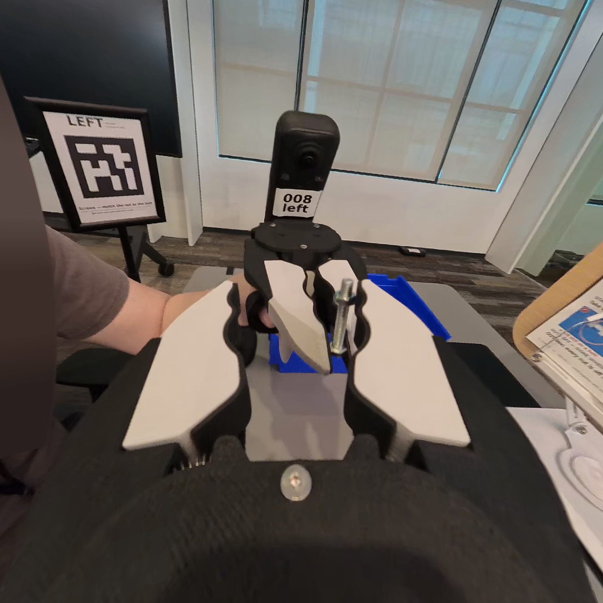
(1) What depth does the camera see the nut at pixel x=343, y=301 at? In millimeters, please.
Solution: About 132 millimeters.
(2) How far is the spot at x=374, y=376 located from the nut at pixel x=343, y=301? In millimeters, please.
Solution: About 59 millimeters.
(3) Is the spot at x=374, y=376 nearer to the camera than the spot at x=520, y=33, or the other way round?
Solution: The spot at x=374, y=376.
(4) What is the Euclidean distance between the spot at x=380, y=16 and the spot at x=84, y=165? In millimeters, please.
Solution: About 2730 millimeters.
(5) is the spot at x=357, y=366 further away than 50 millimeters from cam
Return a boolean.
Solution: True
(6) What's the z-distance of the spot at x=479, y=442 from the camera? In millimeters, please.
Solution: About 61 millimeters.
